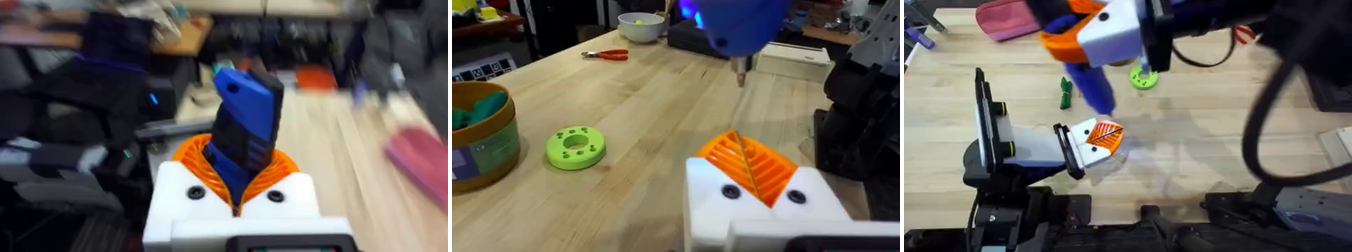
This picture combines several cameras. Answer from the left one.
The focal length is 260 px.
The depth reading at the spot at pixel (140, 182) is 39 centimeters.
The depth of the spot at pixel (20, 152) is 41 centimeters.
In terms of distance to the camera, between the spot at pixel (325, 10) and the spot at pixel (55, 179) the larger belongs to the spot at pixel (325, 10).
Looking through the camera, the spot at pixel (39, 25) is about 162 centimeters away.
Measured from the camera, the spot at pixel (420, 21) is 316 centimeters away.
